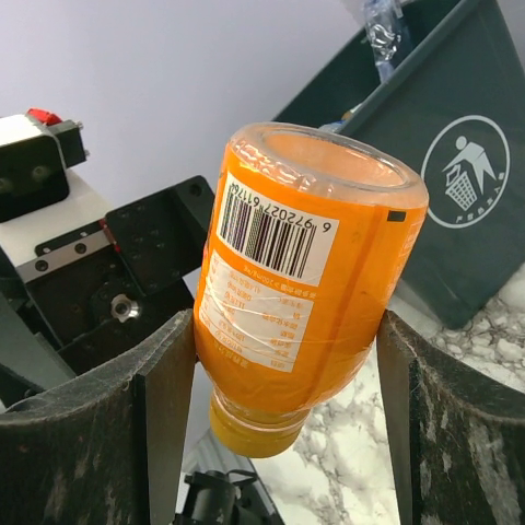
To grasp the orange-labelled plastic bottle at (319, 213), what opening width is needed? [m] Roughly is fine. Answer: Around 0.06 m across.
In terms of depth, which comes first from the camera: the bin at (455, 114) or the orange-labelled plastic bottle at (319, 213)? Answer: The closer one is the orange-labelled plastic bottle.
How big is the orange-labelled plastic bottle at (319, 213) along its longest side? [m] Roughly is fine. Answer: It's 0.12 m long.
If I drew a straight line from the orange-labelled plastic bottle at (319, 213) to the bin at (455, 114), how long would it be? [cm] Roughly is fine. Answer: That's roughly 42 cm.
